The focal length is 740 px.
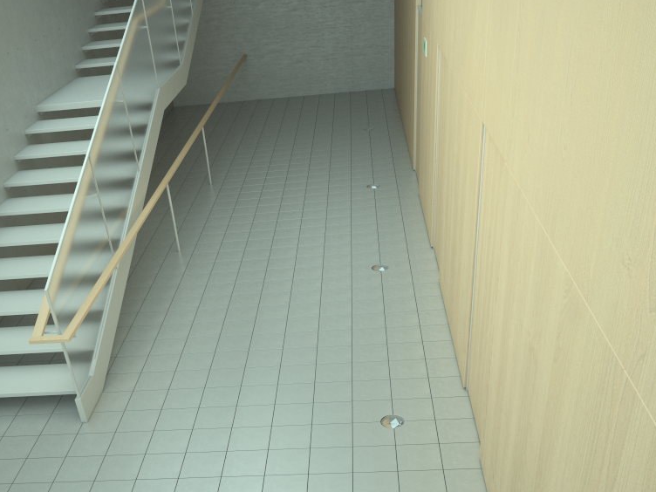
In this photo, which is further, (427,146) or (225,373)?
(427,146)

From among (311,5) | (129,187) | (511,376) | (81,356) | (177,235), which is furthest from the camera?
(311,5)

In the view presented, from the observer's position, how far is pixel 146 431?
5.82m

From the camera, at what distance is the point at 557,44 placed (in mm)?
3424

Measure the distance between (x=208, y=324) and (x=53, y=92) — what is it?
15.2 feet

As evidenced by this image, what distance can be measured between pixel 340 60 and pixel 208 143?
13.5ft

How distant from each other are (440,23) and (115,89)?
125 inches

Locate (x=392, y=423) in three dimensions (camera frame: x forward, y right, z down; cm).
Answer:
(572, 51, 133)

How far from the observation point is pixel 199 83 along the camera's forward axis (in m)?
17.4

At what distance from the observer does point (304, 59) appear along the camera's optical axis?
17226 mm

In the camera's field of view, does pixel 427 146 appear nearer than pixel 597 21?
No

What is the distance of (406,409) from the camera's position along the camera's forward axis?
5.89 m

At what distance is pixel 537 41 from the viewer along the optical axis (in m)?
3.80

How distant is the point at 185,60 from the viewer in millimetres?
11508

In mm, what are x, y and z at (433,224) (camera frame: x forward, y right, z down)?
(8919, 1187, -208)

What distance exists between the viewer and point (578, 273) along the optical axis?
2.94 meters

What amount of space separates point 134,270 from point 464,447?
5.10 metres

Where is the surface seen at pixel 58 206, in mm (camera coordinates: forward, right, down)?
(8263, -2849, -411)

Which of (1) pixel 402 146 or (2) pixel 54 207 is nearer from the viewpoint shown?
(2) pixel 54 207

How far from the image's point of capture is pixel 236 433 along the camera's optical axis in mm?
5713

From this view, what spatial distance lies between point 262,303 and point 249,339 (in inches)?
32.1

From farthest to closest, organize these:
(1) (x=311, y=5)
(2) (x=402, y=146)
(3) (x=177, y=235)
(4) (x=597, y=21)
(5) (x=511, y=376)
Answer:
(1) (x=311, y=5)
(2) (x=402, y=146)
(3) (x=177, y=235)
(5) (x=511, y=376)
(4) (x=597, y=21)

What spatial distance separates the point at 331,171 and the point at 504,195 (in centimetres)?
779
